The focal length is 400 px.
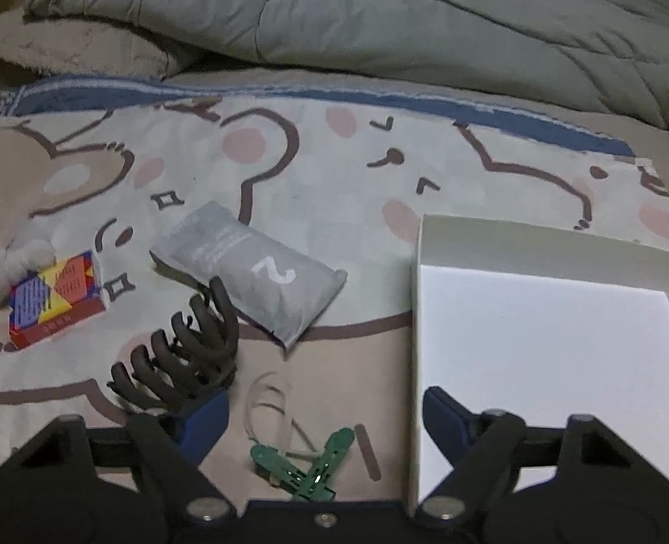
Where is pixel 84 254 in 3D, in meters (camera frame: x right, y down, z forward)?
(-0.214, -0.018, 0.297)

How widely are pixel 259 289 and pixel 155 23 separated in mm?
491

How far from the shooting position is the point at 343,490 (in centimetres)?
20.0

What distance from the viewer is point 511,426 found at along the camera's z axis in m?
0.083

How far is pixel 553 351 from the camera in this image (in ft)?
0.840

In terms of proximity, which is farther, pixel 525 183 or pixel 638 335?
pixel 525 183

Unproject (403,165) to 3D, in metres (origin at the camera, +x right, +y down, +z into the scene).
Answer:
(0.066, -0.102, 0.372)

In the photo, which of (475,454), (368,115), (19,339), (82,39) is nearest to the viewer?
(475,454)

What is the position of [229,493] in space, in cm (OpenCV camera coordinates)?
(-5.9, 12.4, 19.6)

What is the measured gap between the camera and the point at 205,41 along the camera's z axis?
51.1 cm

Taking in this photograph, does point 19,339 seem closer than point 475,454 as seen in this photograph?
No

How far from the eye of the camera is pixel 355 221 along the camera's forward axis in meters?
0.333

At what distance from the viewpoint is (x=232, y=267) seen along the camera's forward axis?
273 mm

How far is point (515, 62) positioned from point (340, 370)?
524 millimetres

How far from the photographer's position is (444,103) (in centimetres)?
45.6

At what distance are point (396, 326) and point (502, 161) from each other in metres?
0.226

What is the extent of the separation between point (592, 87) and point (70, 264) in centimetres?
74.0

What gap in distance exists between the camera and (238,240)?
11.50 inches

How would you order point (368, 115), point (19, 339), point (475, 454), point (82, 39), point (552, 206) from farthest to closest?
point (82, 39), point (368, 115), point (552, 206), point (19, 339), point (475, 454)

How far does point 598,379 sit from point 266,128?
1.222ft

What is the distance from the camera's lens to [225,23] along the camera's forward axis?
0.487 m

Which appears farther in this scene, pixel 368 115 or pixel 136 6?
pixel 136 6
